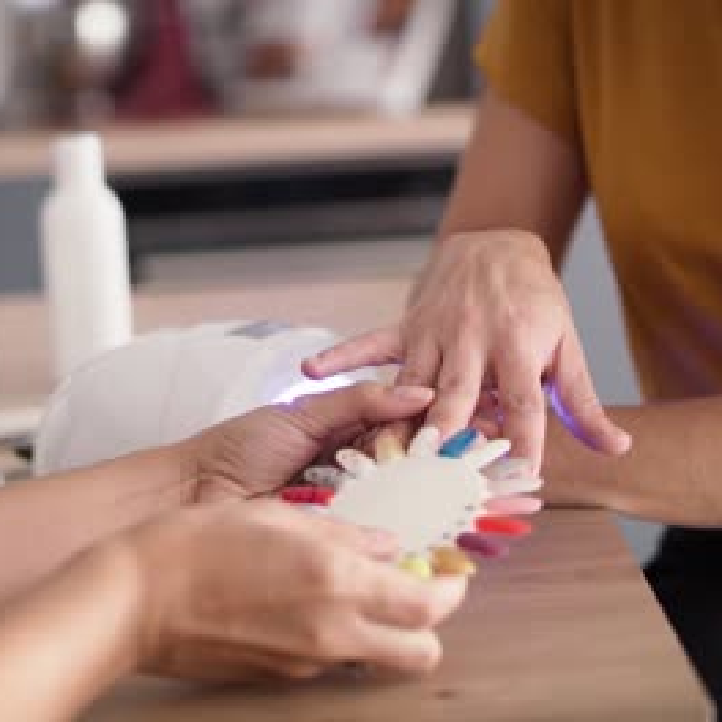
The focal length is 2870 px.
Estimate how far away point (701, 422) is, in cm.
156.2
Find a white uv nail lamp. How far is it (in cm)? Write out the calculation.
Pixel: (176, 389)
Opposite edges: (36, 436), (337, 337)
Size in pixels = √((337 − 36)² + (436 − 337)²) = 317 px
Physical size ≈ 17.4 cm
Distance from the camera = focal length × physical size ÷ size in pixels = 2870 × 17.4 ÷ 317 = 157.5 cm
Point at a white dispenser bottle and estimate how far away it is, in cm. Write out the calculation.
Pixel: (83, 258)
Opposite edges: (80, 135), (86, 359)
Size in pixels = √((86 − 80)² + (359 − 135)²) = 224 px
Physical size ≈ 14.5 cm
Distance from the camera = focal length × physical size ÷ size in pixels = 2870 × 14.5 ÷ 224 = 185.8 cm
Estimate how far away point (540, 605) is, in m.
1.378
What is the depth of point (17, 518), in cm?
144.4
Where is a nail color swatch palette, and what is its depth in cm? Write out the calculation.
Pixel: (430, 496)
Opposite edges: (288, 488), (540, 507)
Size in pixels = √((540 − 288)² + (507 − 488)²) = 253 px
Physical size ≈ 12.2 cm
Distance from the camera = focal length × physical size ÷ size in pixels = 2870 × 12.2 ÷ 253 = 138.4 cm
